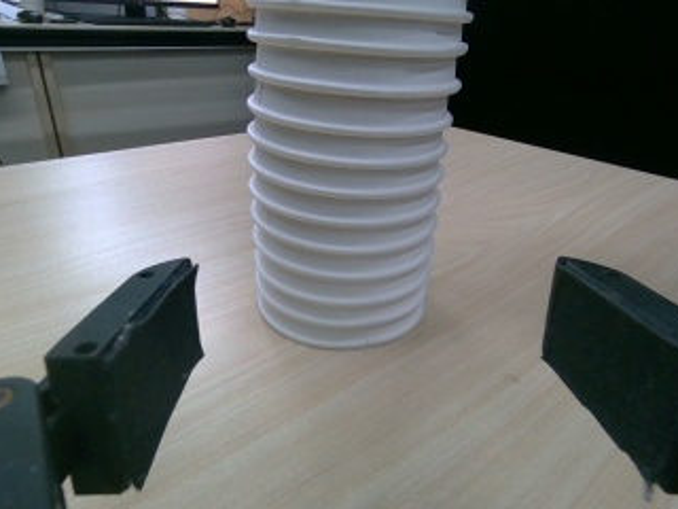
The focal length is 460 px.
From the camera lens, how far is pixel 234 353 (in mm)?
204

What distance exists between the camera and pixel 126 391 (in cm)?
6.8

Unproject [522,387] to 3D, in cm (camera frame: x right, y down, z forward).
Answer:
(7.6, 5.5, 19.3)

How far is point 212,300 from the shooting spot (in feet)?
0.786

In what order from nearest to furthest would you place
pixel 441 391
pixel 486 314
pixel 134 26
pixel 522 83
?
pixel 441 391
pixel 486 314
pixel 522 83
pixel 134 26

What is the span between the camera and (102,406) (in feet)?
0.211

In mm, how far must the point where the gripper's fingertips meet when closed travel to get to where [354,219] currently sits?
69

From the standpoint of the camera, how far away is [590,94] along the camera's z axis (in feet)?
2.517

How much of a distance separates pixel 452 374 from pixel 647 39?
0.753m

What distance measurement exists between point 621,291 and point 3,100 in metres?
1.578

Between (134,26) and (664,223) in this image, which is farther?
(134,26)

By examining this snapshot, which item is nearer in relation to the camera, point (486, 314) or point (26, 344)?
point (26, 344)

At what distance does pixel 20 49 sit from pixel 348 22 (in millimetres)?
1456

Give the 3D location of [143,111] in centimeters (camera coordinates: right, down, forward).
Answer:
(-64.5, -47.0, 148.9)

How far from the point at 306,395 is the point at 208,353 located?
0.165 ft

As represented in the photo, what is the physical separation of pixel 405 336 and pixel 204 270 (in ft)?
0.402

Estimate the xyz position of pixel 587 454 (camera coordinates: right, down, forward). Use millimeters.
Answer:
(88, 71, 164)

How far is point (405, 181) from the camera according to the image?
0.595 feet

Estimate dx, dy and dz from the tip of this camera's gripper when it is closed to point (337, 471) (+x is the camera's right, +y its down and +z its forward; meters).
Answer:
(-0.007, 0.065, 0.040)

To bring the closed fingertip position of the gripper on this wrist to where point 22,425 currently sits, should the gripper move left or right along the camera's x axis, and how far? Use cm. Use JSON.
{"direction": "left", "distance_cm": 4.5}

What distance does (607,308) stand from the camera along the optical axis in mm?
80

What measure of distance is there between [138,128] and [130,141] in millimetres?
51

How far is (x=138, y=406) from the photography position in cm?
7.3

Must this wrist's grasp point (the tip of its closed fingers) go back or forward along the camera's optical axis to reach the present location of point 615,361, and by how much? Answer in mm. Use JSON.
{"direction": "back", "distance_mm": 35}

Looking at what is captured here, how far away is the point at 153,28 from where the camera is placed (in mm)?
1394

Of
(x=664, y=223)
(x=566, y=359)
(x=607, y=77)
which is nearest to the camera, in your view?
(x=566, y=359)

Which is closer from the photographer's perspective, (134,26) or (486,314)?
(486,314)
